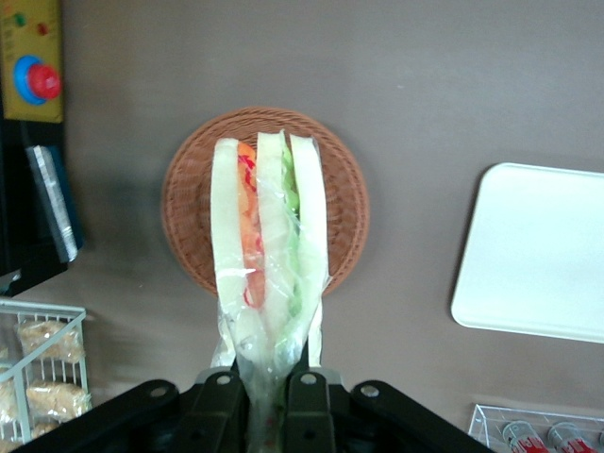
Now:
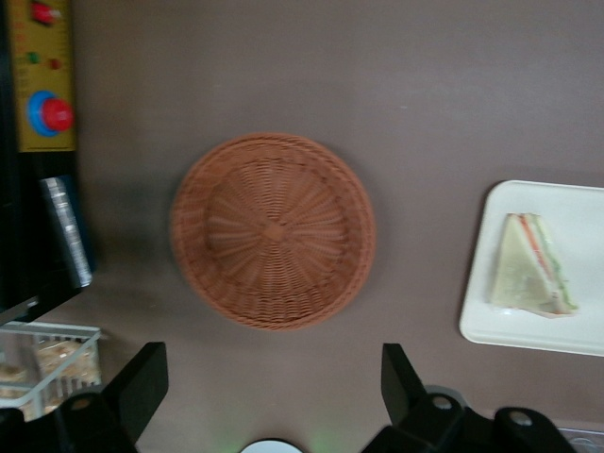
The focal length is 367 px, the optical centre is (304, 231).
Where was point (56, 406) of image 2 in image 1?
[39, 388]
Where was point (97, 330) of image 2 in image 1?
[83, 311]
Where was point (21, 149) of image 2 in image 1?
[6, 116]
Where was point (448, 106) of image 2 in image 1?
[445, 86]
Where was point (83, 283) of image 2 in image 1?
[69, 257]
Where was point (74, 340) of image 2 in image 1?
[58, 320]
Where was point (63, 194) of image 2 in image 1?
[50, 164]
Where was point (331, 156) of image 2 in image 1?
[327, 132]
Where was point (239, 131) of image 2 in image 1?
[233, 107]
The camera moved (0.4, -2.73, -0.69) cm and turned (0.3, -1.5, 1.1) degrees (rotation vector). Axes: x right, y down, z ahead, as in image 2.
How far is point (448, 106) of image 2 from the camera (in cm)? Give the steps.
Match in image 1: (445, 86)
Lens distortion: small
With the camera's turn undone = (445, 86) rotated by (-0.3, 1.5, -1.1) degrees = (453, 84)
Disparity in y = 84 − 106 = -22 px
Pixels from centre = 84 − 231 = -147 px
Depth = (focal length × move down − pixels from centre × move ahead) / disparity = (367 × (-2.73) − (-147) × (-0.69)) / (-22) = (-1001.91 − 101.43) / (-22) = -1103.34 / (-22) = 50.2 cm
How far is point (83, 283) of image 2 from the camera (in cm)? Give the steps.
Match in image 1: (69, 257)
Lens distortion: small
With the camera's turn undone = (69, 257) rotated by (-0.3, 1.5, -1.1) degrees = (83, 263)
Disparity in y = 263 − 283 = -20 px
Pixels from centre = 263 − 231 = 32 px
Depth = (focal length × move down − pixels from centre × move ahead) / disparity = (367 × (-2.73) − 32 × (-0.69)) / (-20) = (-1001.91 − (-22.08)) / (-20) = -979.83 / (-20) = 49.0 cm
